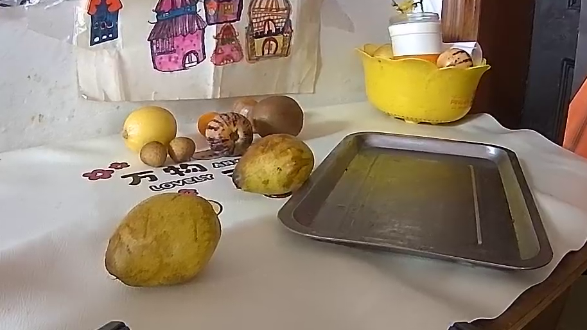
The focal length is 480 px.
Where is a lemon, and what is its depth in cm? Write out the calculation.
Position in the image: (150, 128)
Endpoints: (121, 134), (176, 121)
Apparent size = sqrt((176 - 121)^2 + (134 - 121)^2) = 57 px
Actual size ≈ 6.2 cm
Distance = focal length * actual size / apparent size = 480 * 6.2 / 57 = 52.2 cm
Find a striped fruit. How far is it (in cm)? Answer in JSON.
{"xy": [228, 131], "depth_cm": 50.8}
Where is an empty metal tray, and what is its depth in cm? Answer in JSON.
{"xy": [418, 199], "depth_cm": 43.6}
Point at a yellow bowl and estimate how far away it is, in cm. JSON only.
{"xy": [418, 88], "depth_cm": 65.6}
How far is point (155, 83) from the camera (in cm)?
59.0
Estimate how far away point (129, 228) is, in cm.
26.7
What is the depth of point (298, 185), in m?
0.424
